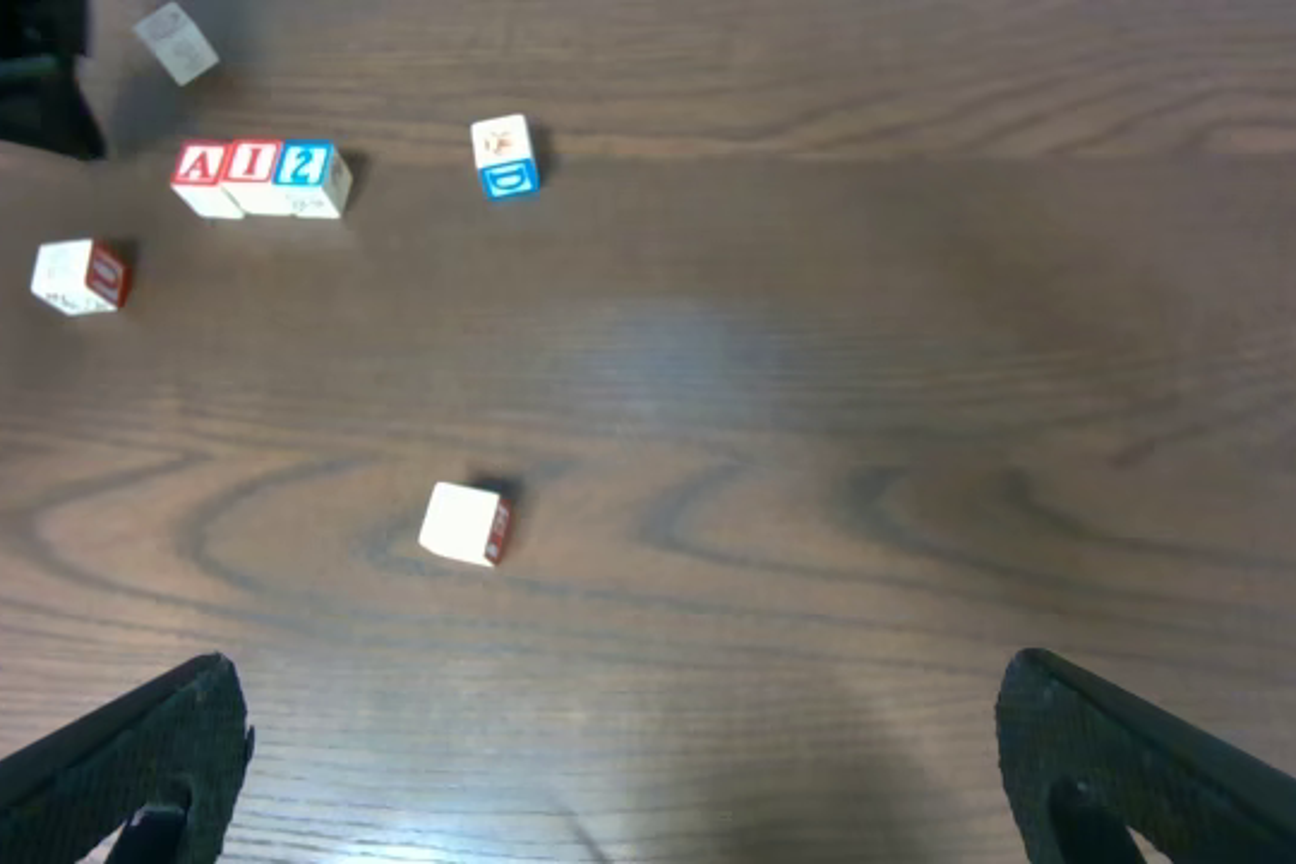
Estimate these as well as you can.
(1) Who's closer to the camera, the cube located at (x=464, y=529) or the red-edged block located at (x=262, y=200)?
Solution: The cube.
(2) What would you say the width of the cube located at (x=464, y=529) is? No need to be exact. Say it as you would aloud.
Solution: Thirty-eight millimetres.
